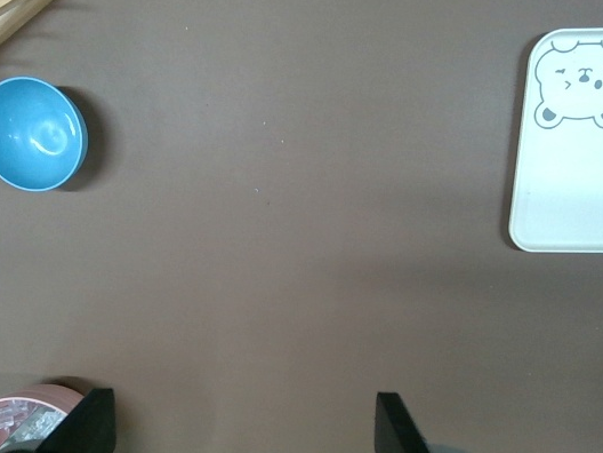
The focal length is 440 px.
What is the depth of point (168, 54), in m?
0.55
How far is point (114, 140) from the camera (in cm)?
58.1
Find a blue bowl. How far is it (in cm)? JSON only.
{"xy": [31, 128], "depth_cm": 56.4}
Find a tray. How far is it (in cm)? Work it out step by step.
Location: (573, 197)
Edges: (572, 29), (572, 251)
Apparent size = 251 - 29 = 222 px
Real size ≈ 27.1 cm
Distance = focal length * real size / apparent size = 440 * 27.1 / 222 = 53.7 cm
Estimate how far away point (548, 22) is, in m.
0.52
